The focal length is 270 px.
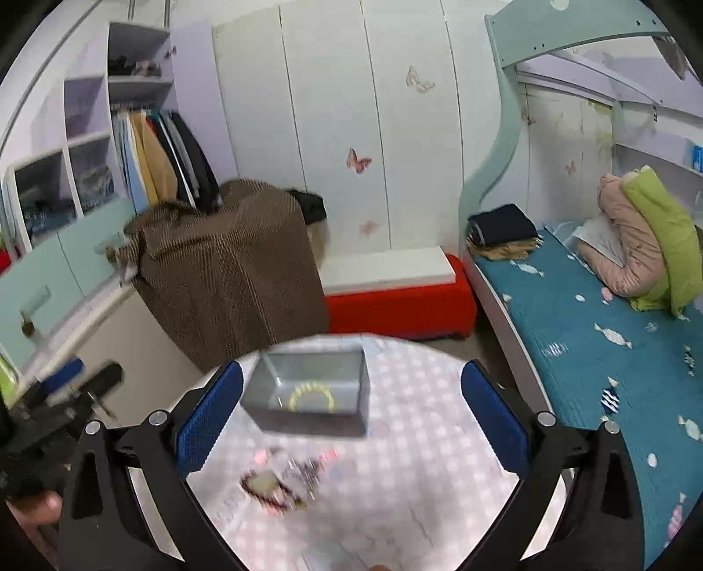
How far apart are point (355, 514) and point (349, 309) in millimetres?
1030

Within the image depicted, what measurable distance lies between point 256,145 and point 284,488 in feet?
4.555

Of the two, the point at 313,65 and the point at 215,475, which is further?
the point at 313,65

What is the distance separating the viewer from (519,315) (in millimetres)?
801

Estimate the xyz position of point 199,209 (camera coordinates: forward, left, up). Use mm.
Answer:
(1099, 710, 359)

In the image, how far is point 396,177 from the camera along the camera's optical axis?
1.246 metres

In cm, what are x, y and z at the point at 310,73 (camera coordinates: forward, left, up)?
(98.5, 19.0, 100.6)

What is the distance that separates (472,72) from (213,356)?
1.693 m

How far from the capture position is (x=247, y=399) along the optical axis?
0.969 ft

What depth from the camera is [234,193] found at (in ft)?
3.593

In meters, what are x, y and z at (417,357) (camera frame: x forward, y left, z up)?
(0.391, -0.099, -0.107)

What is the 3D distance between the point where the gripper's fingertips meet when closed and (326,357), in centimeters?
22.8

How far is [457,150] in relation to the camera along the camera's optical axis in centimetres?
113.8

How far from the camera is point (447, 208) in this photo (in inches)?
51.33

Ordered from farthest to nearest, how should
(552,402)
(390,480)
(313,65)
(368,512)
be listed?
1. (313,65)
2. (552,402)
3. (390,480)
4. (368,512)

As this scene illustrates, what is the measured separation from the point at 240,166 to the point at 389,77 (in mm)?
865

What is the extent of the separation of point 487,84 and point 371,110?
61.3cm

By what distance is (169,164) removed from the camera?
0.872m

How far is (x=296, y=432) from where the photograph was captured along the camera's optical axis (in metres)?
0.299

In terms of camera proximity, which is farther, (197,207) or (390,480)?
(197,207)

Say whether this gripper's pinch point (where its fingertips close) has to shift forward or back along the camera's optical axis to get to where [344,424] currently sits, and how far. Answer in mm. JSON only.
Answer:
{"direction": "forward", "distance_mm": 145}

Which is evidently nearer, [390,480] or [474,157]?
[390,480]

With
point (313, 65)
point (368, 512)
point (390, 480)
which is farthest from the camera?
point (313, 65)

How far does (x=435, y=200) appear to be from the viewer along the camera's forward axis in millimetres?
1290

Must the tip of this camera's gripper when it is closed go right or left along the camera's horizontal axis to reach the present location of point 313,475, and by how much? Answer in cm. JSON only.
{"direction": "left", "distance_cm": 4.4}

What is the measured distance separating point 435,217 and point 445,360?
110.8cm

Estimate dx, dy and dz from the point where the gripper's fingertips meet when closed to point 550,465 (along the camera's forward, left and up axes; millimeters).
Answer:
(-87, -49, -9)
